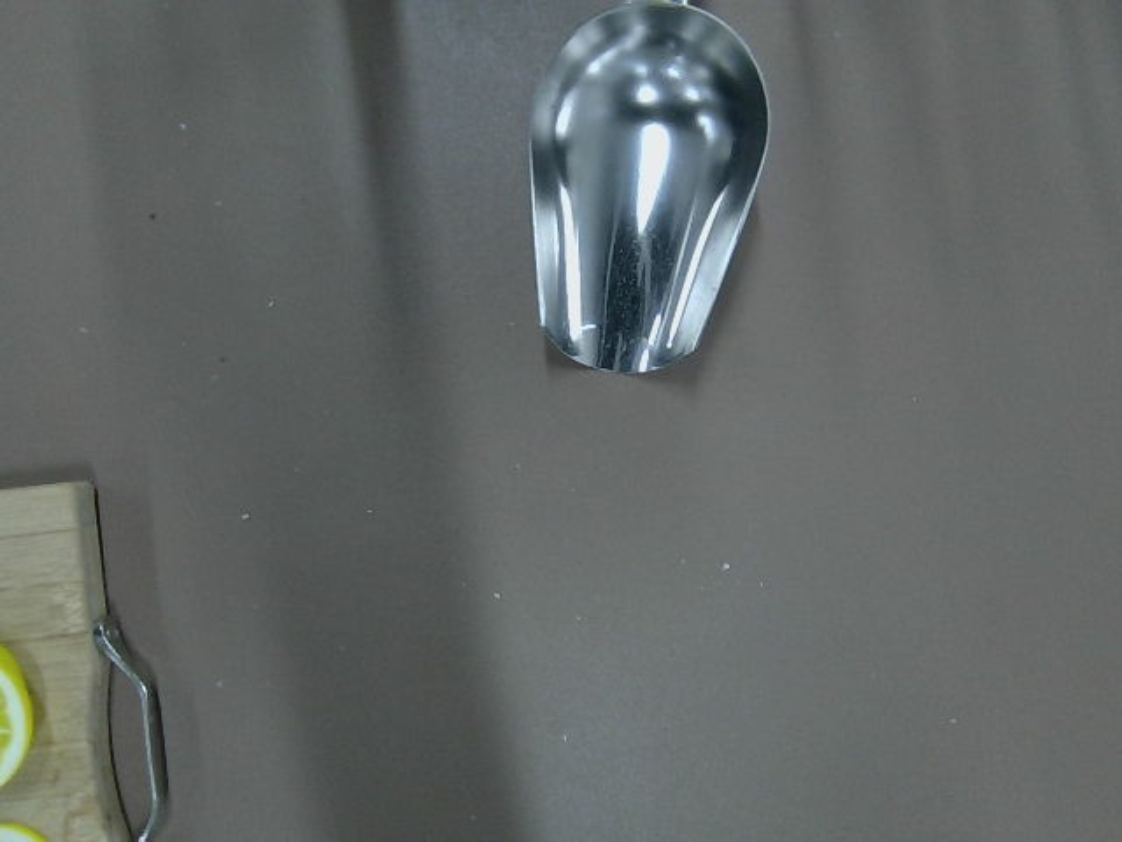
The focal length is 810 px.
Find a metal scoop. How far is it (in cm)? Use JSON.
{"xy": [649, 123], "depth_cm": 34.0}
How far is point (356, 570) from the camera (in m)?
0.365
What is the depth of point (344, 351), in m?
0.368
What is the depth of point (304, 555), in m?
0.365
